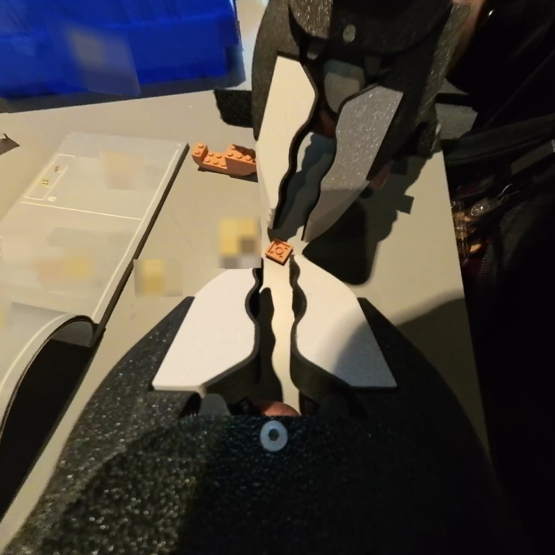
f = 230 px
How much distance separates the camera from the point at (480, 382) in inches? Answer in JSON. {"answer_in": 5.9}
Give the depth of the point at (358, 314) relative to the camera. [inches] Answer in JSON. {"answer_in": 3.4}
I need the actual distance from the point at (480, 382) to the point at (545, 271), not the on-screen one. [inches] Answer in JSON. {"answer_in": 3.0}
